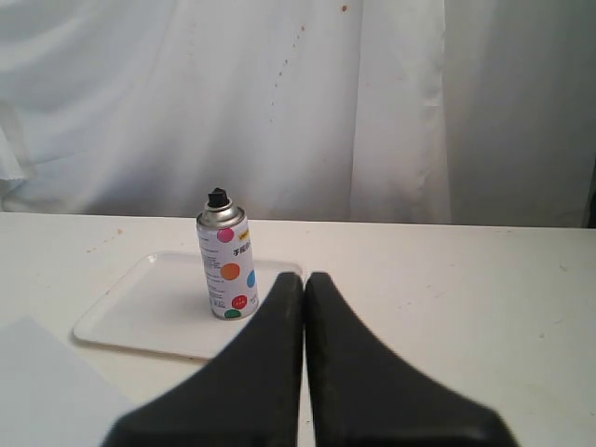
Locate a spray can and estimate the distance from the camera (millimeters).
(x=226, y=267), 532 mm

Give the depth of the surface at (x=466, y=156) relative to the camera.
Estimated at 841 mm.

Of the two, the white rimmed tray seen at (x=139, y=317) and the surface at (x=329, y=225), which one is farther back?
The surface at (x=329, y=225) lies farther out.

